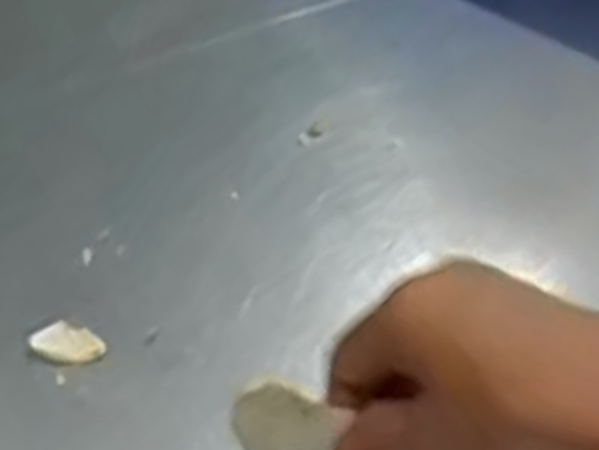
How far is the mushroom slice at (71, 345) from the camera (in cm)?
46.1
